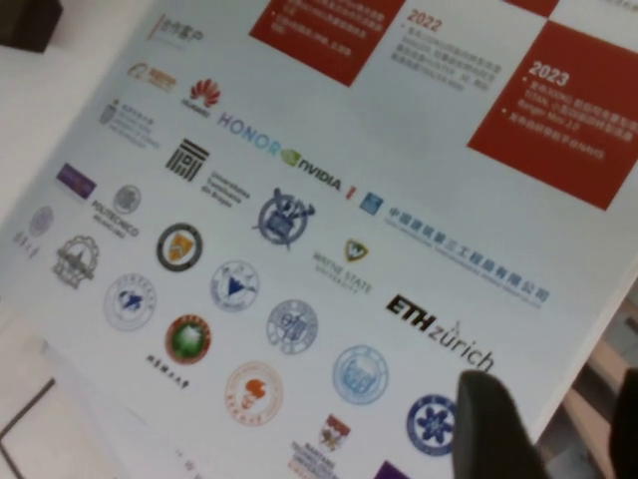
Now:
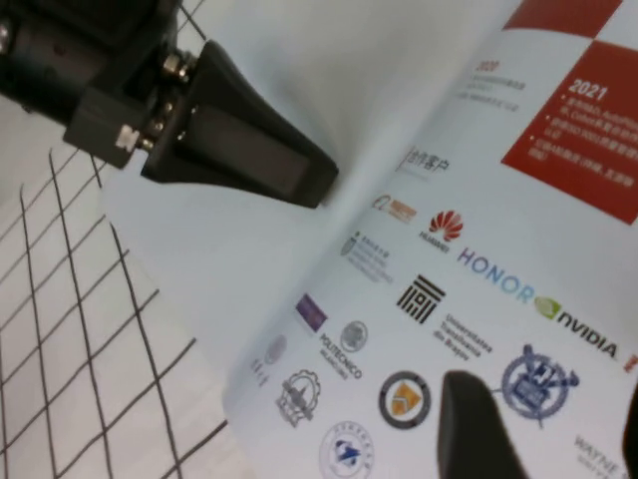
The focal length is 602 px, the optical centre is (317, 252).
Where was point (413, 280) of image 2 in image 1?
[179, 144]
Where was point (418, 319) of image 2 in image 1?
[186, 178]
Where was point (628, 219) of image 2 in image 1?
[347, 82]
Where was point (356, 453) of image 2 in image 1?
[139, 299]
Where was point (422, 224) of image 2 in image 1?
[183, 91]
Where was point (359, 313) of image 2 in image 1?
[129, 178]
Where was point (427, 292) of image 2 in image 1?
[193, 154]
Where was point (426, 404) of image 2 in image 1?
[198, 247]
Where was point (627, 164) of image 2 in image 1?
[347, 37]
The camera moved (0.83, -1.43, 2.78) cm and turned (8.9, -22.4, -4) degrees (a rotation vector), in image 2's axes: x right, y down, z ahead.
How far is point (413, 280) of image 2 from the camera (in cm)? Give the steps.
Same point in image 1: (179, 144)
Lens distortion: small
Corrected for the turn = (179, 144) rotated by (-8.9, 22.4, 4) degrees = (423, 239)
Shift in y = 239 − 280 = -41 px
Pixels from centre = 239 − 252 = -13 px
Depth = (focal length × move down − pixels from centre × move ahead) / shift = (602 × (-1.43) − (-13) × 2.78) / (-41) = (-860.86 − (-36.14)) / (-41) = -824.72 / (-41) = 20.1 cm
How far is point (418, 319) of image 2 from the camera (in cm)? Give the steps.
Same point in image 1: (186, 178)
Lens distortion: small
Corrected for the turn = (186, 178) rotated by (-8.9, 22.4, 4) degrees = (427, 273)
Shift in y = 273 − 319 = -46 px
Pixels from centre = 273 − 252 = 21 px
Depth = (focal length × move down − pixels from centre × move ahead) / shift = (602 × (-1.43) − 21 × 2.78) / (-46) = (-860.86 − 58.38) / (-46) = -919.24 / (-46) = 20.0 cm
